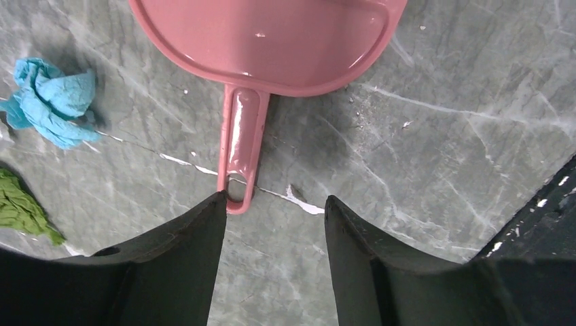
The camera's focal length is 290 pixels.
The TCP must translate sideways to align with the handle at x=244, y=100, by 16 mm to the left.
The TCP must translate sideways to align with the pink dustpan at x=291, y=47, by 7 mm to the right.
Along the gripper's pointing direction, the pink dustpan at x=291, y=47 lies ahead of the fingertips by 47 mm.
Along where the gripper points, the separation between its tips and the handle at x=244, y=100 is 38 mm.
